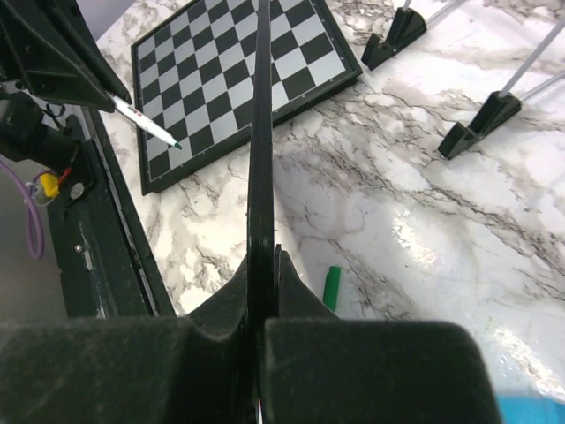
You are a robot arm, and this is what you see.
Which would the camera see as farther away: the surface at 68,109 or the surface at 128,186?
the surface at 68,109
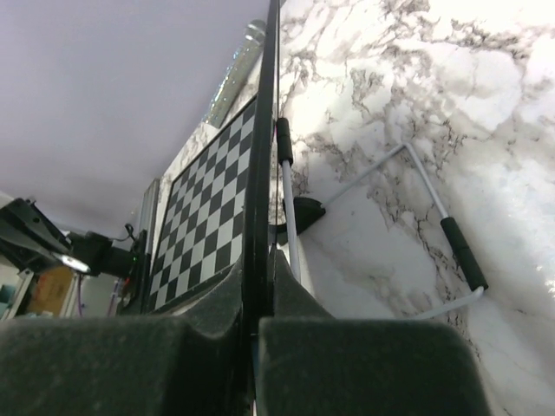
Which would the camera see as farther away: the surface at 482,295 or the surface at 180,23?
the surface at 180,23
